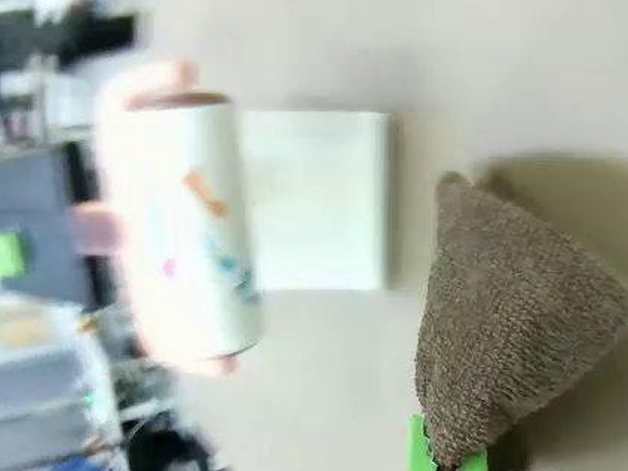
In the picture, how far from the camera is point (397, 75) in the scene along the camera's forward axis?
29.3cm

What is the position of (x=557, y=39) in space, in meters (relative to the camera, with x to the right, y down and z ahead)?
(0.102, -0.086, 0.206)

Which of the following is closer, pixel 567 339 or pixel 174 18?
pixel 567 339

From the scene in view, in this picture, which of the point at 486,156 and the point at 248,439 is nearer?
the point at 486,156

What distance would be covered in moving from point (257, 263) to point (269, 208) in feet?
0.111

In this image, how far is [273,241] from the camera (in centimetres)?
31.6

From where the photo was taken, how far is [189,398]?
2.416 ft

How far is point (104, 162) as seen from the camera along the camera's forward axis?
0.206 m

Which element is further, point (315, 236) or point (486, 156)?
point (315, 236)

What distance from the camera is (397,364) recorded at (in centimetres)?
32.8

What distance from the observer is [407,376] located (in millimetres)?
322

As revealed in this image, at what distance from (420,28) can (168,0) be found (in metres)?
0.418

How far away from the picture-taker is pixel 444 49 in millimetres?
261

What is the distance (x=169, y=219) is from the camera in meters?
0.198

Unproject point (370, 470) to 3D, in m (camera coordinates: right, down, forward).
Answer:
(0.041, 0.171, 0.370)

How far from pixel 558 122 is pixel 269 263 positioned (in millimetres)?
181

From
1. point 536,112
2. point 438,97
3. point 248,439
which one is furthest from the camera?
point 248,439

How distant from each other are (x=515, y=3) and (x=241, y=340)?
191 millimetres

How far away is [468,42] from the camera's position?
24.7 cm

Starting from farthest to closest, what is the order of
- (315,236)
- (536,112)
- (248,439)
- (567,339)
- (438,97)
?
(248,439), (315,236), (438,97), (536,112), (567,339)

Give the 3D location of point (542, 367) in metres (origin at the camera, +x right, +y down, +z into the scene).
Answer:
(0.058, 0.032, 0.125)

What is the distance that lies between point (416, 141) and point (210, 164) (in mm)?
135

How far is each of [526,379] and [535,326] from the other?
0.014 meters
